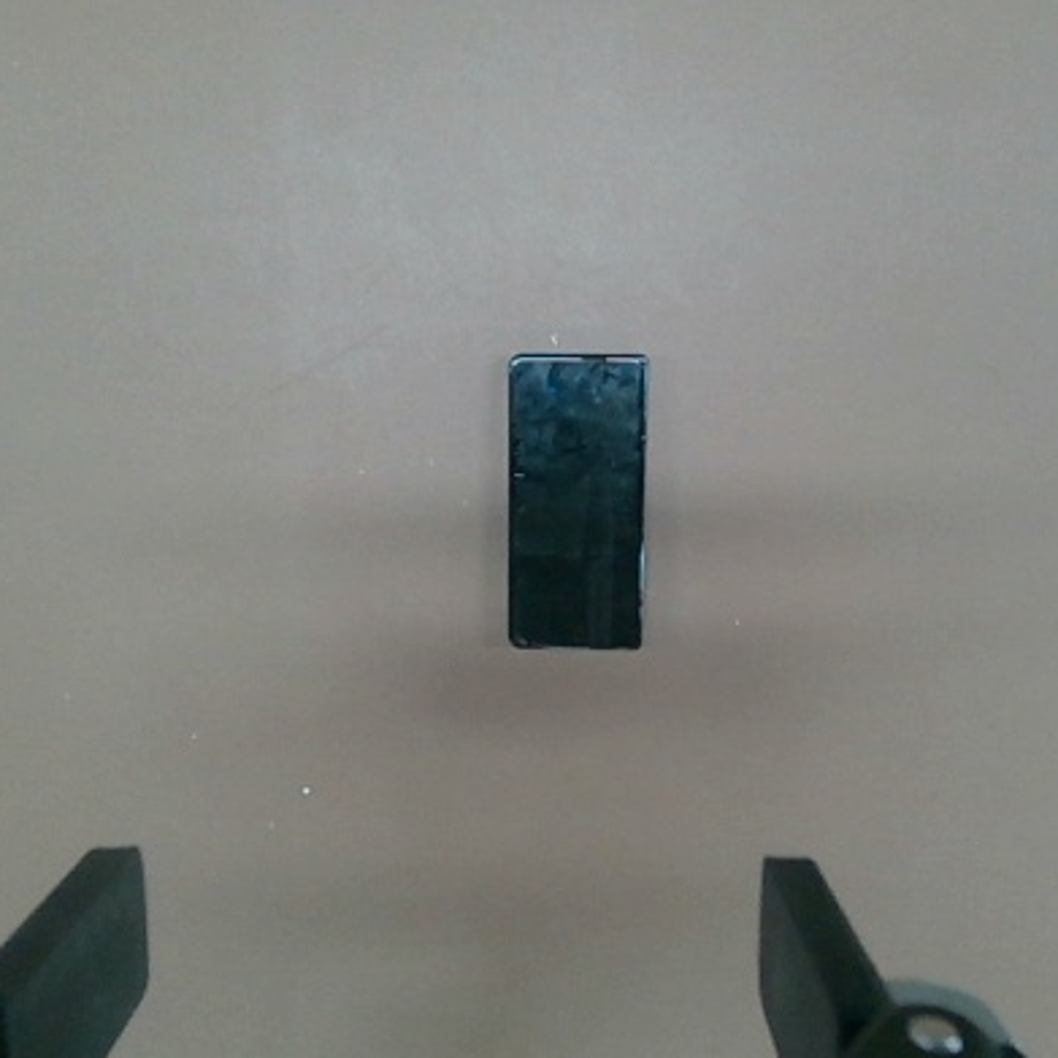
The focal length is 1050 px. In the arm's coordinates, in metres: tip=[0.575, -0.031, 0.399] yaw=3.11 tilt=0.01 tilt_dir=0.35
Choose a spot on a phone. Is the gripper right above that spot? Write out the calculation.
Phone: at (575, 407)
Where the gripper would land: (514, 520)
Gap right in the image: about 0.032 m
Gap up in the image: about 0.060 m
Image right, in the arm's axes = (cos(yaw), sin(yaw)) = (cos(3.11), sin(3.11)) = (-1.000, 0.032)
Image up, in the arm's axes = (-sin(yaw), cos(yaw)) = (-0.032, -1.000)
Move = gap right * image right + gap up * image up = 0.032 * (-1.000, 0.032) + 0.060 * (-0.032, -1.000) = (-0.034, -0.059) m
New position = tip + move = (0.575, -0.031) + (-0.034, -0.059) = (0.541, -0.090) m
Length of the move = sqrt((-0.034)^2 + (-0.059)^2) = 0.068 m
Lined up (within 0.02 m)? 0.068 >= 0.02, so no
